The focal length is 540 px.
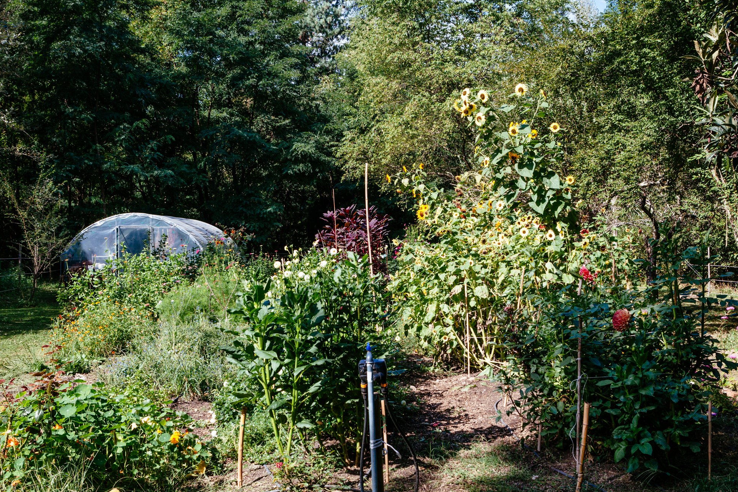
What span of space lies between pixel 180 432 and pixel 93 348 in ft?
11.2

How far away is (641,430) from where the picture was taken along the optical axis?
277 cm

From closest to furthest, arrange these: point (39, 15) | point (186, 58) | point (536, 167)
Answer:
point (536, 167) → point (39, 15) → point (186, 58)

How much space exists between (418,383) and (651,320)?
7.08 ft

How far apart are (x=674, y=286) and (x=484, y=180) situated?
2.77 metres

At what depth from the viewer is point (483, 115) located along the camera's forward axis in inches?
159

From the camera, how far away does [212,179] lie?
22.0m

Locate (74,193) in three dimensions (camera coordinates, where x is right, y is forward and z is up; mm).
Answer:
(-11134, 21316, 1981)

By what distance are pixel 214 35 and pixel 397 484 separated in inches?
849

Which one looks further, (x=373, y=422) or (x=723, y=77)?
(x=723, y=77)

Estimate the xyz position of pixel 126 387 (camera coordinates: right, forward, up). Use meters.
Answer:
(-1.97, 4.52, -1.16)

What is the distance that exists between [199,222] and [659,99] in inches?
477

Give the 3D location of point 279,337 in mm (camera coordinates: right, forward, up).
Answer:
(-483, 2986, -502)

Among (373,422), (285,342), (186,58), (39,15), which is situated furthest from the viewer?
(186,58)

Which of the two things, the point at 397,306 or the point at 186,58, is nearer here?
the point at 397,306

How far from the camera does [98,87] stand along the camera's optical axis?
1853 cm

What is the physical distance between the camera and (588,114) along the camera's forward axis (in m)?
10.4

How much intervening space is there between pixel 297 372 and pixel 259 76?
67.2 feet

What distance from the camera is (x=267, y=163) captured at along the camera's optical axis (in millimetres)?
22274

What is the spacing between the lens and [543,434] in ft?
10.8

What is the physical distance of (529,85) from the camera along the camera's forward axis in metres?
11.5

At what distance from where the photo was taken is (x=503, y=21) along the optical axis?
1613 centimetres

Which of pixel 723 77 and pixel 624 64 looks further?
pixel 624 64
